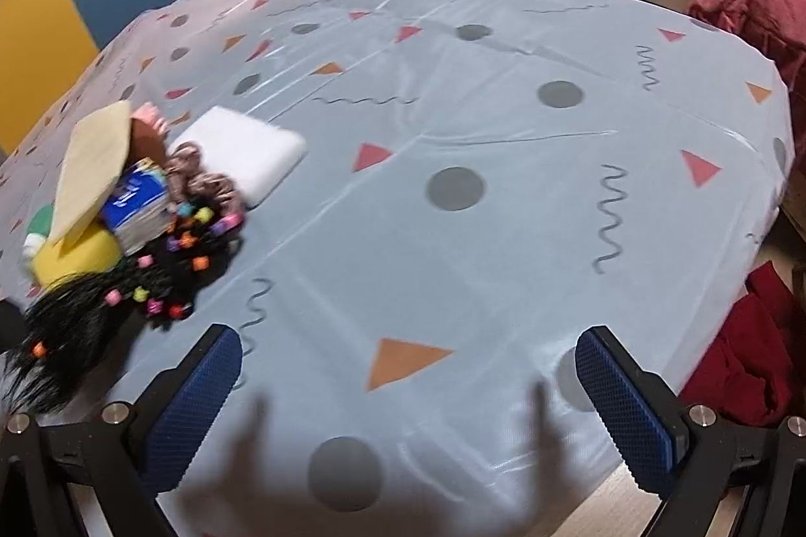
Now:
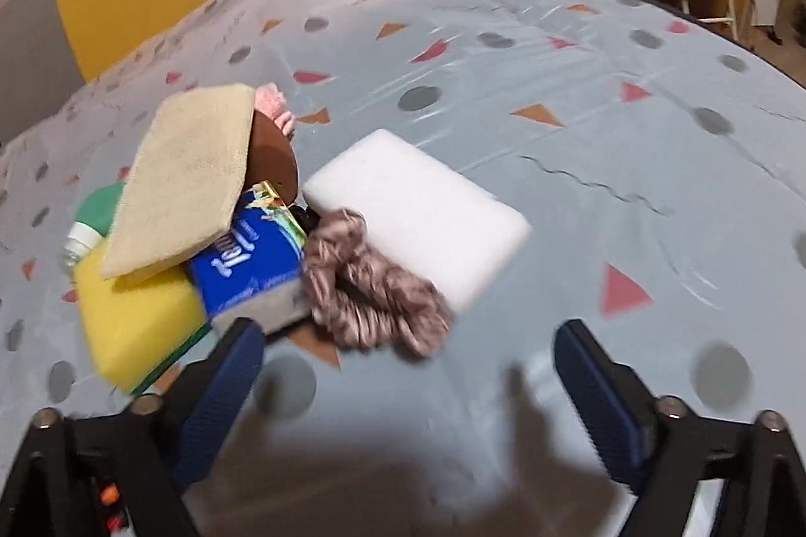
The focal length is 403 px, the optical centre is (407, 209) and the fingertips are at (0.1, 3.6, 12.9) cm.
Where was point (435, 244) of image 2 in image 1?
[240, 158]
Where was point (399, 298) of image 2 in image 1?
[215, 188]
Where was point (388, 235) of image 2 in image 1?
[215, 160]
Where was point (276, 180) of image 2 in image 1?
[152, 156]
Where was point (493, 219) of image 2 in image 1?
[279, 140]
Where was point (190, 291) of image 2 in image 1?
[104, 233]
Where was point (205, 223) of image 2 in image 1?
[106, 180]
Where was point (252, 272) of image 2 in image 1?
[136, 200]
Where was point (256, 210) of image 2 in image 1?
[139, 172]
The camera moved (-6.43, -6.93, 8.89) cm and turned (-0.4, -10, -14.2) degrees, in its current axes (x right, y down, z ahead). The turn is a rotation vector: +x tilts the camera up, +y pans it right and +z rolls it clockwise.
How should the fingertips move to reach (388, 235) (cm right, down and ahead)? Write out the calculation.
In image 1: (215, 160)
Lens distortion: too large to triangulate
Depth ≈ 17.0 cm
Right of the camera = (x − centre x) × depth / focal length = (388 − 407) × 17.0 / 403 = -0.8 cm
Down from the camera = (y − centre y) × depth / focal length = (235 − 209) × 17.0 / 403 = 1.1 cm
Offset = (right, down, depth) − fingertips = (-0.8, 1.1, 17.0) − (0.1, 3.6, 12.9) = (-0.9, -2.5, 4.1) cm
Would the fingertips close on that exact spot? no
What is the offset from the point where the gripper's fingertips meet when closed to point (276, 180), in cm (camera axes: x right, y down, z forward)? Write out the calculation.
In image 1: (152, 156)
Lens distortion: too large to triangulate
Depth ≈ 22.2 cm
Right of the camera ≈ -7.5 cm
Down from the camera ≈ -1.7 cm
Offset = (right, down, depth) − fingertips = (-7.5, -1.7, 22.2) − (0.1, 3.6, 12.9) = (-7.6, -5.3, 9.3) cm
Would the fingertips close on that exact spot? no
